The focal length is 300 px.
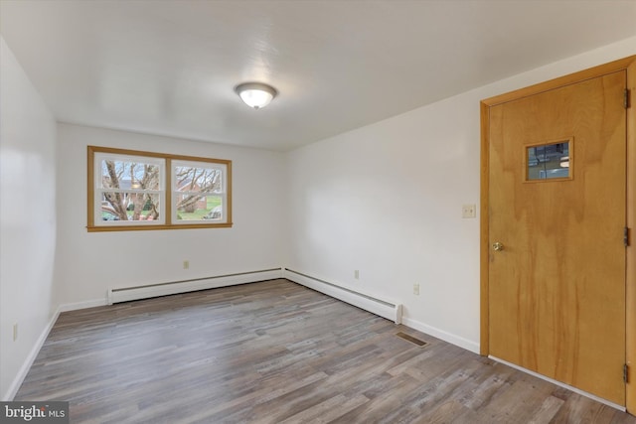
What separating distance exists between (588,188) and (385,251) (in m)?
1.98

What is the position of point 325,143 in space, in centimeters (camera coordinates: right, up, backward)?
(12, 106, -458)

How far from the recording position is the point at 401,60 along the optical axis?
2.17 meters

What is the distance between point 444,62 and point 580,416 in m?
2.51

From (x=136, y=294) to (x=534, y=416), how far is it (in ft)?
14.7

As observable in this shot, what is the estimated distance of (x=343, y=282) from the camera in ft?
14.0

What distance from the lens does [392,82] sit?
100 inches

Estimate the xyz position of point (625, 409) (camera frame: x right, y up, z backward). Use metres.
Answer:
(1.95, -1.25, -1.88)

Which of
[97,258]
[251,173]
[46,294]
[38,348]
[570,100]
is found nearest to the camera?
[570,100]

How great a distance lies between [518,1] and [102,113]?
3.91 m

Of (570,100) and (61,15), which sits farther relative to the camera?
(570,100)

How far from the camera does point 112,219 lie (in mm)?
4109

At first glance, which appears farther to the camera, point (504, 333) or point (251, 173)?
point (251, 173)

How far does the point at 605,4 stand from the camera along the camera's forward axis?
1565 millimetres

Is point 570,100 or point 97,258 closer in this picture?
point 570,100

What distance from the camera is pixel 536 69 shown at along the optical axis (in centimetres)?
230

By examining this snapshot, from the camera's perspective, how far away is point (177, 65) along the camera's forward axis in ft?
7.32

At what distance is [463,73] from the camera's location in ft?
7.82

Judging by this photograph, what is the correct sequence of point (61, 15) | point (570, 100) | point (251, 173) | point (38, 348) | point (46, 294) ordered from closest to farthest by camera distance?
point (61, 15) → point (570, 100) → point (38, 348) → point (46, 294) → point (251, 173)

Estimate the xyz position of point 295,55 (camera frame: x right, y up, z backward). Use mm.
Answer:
(-157, 1103, -2086)

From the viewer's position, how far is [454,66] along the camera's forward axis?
2252 millimetres

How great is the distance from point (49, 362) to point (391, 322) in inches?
125

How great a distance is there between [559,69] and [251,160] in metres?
4.25
